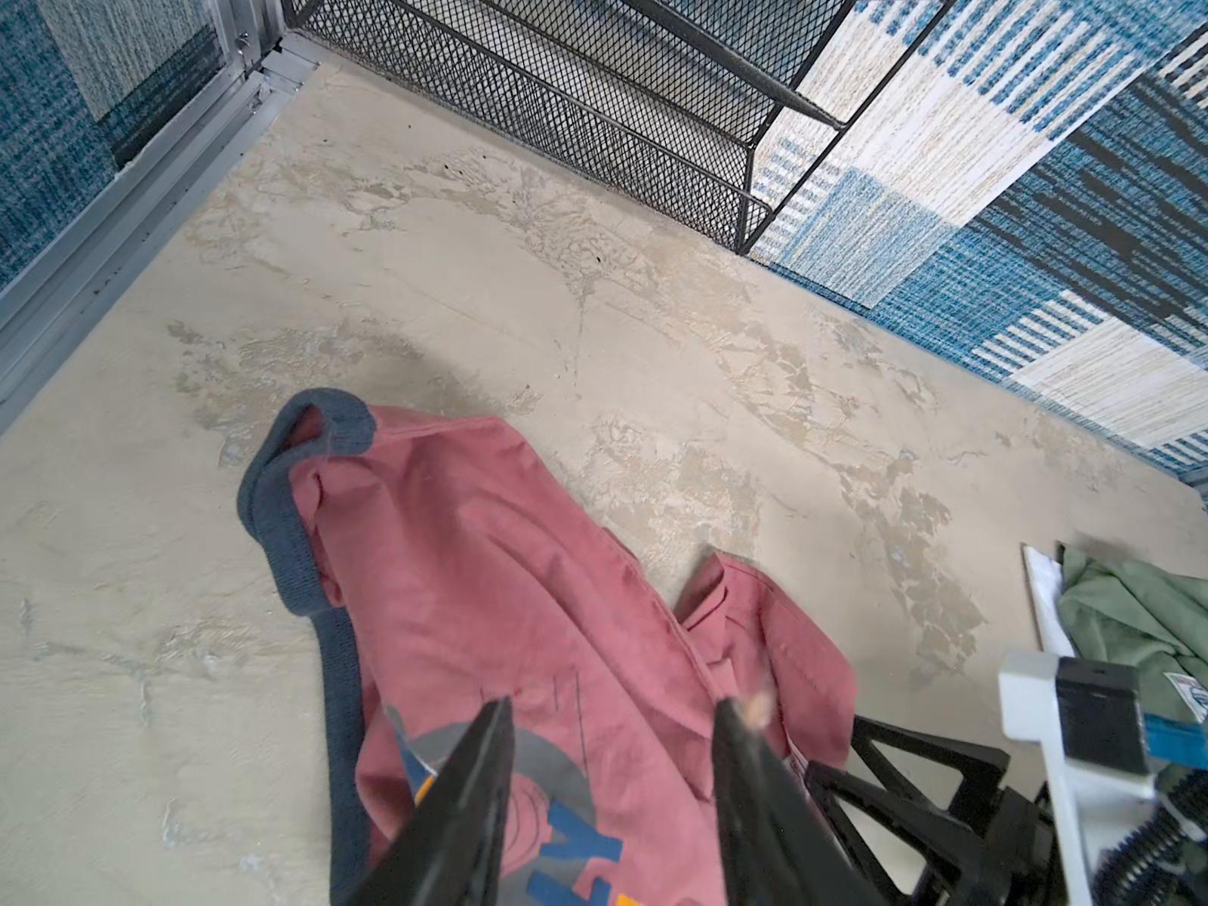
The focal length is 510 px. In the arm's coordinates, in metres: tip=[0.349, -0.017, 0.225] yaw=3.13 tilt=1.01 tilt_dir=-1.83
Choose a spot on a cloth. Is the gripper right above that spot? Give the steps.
Cloth: pixel (411, 517)
Where the gripper would land: (462, 736)
Error right in the picture ~ -0.042 m
Error up in the picture ~ 0.076 m
Picture right, in the arm's axes = (cos(yaw), sin(yaw)) = (cos(3.13), sin(3.13)) = (-1.000, 0.012)
Picture up, in the arm's axes = (-sin(yaw), cos(yaw)) = (-0.012, -1.000)
Move = error right * picture right + error up * picture up = -0.042 * (-1.000, 0.012) + 0.076 * (-0.012, -1.000) = (0.041, -0.077) m
Goal = tip + move = (0.349, -0.017) + (0.041, -0.077) = (0.390, -0.094) m
Length of the move = sqrt(0.041**2 + (-0.077)**2) = 0.087 m
Lined up (within 0.02 m)? 0.087 >= 0.02, so no
